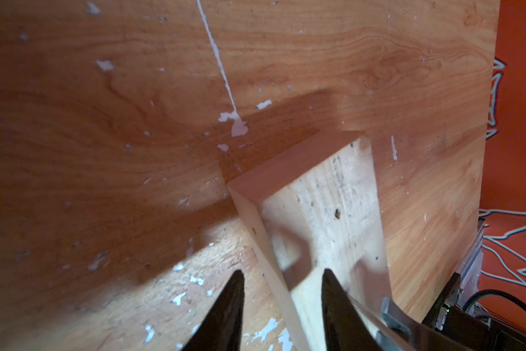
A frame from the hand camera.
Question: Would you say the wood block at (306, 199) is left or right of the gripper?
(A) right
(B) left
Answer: (A)

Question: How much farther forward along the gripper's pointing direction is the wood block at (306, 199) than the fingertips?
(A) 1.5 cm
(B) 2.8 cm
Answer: (A)

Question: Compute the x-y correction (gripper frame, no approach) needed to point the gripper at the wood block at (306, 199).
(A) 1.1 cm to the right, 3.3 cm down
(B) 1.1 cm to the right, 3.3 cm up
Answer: (B)

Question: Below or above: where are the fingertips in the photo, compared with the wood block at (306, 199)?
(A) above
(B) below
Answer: (B)

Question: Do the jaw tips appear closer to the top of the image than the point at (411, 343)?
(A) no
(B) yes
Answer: (B)

